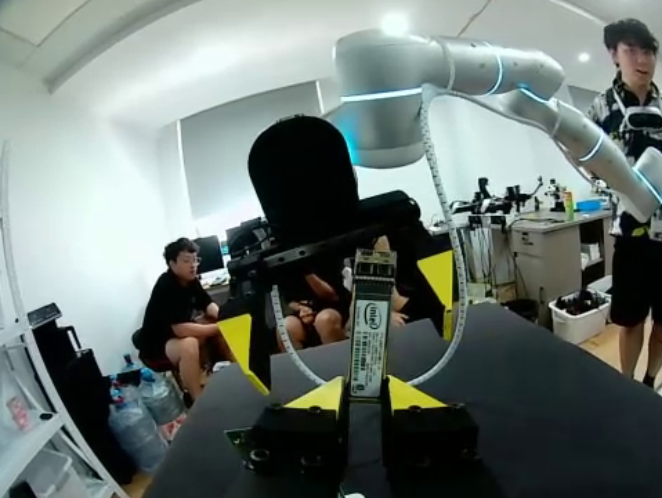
**In terms of distance to the camera, which is greater: the spot at pixel (476, 288) or the spot at pixel (546, 385)?**
the spot at pixel (476, 288)

**In terms of distance to the camera, which is greater: the spot at pixel (195, 462) or the spot at pixel (165, 411)?**
the spot at pixel (165, 411)

**In terms of distance to the camera, which is greater: the spot at pixel (599, 253) or the spot at pixel (131, 346)?**
the spot at pixel (131, 346)

**Need depth of the spot at pixel (340, 122) from the camera.**
approx. 0.32 metres

